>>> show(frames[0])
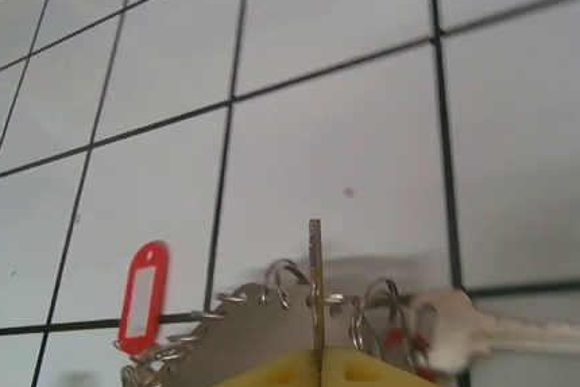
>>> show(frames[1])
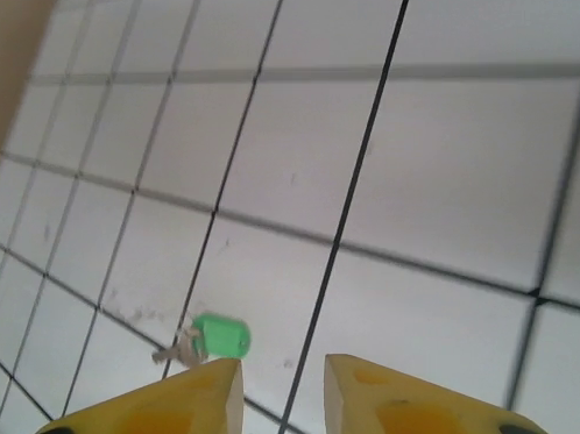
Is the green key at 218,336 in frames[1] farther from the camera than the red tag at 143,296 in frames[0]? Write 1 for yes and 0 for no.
1
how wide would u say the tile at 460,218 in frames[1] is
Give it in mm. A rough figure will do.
about 91 millimetres
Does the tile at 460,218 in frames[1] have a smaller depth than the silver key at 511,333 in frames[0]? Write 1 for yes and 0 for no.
0
